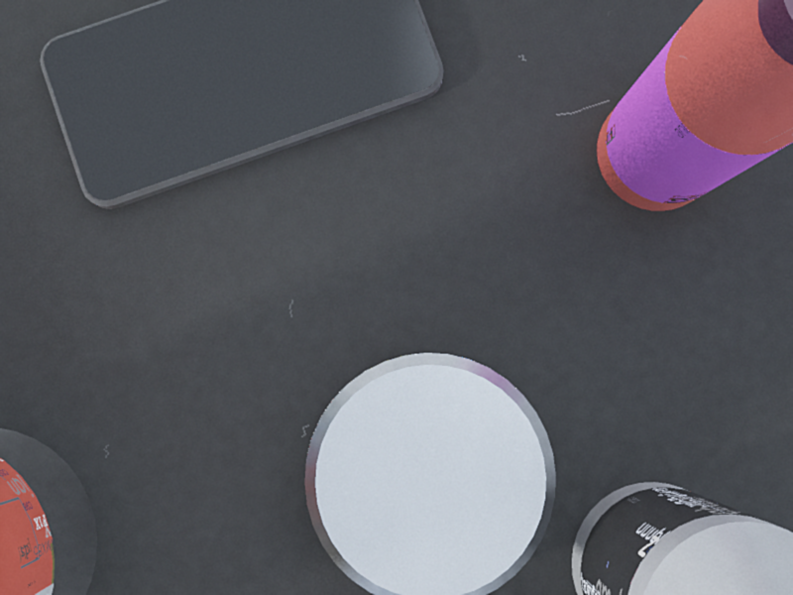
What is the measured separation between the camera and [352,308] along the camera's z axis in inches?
12.80

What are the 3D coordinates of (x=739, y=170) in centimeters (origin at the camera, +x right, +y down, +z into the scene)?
(10.7, -4.0, 26.6)

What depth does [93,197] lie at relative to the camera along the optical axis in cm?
32.1

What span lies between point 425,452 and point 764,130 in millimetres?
143

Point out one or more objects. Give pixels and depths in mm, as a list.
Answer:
- phone (227,84): 325 mm

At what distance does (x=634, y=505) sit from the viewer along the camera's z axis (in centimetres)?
28.8

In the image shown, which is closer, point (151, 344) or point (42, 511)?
point (42, 511)

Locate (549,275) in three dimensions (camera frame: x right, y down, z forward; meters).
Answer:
(0.059, -0.009, 0.326)

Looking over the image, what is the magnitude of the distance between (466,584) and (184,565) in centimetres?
10.7

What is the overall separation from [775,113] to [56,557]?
25.5 centimetres

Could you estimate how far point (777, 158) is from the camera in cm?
33.1

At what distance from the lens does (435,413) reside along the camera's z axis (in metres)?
0.287

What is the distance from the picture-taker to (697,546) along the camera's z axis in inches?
9.05

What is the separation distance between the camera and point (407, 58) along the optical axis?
1.068 ft

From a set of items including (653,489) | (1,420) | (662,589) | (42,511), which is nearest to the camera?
(662,589)

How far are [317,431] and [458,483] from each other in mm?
50

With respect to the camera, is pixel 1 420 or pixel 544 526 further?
pixel 1 420

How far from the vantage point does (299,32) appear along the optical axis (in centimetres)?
32.7
